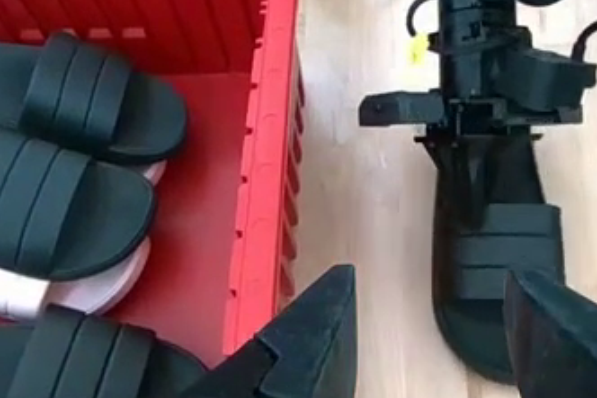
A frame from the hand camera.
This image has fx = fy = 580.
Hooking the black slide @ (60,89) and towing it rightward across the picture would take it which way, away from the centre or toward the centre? Toward the centre
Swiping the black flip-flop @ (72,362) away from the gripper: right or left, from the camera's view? Left
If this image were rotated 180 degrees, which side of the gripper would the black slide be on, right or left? Right
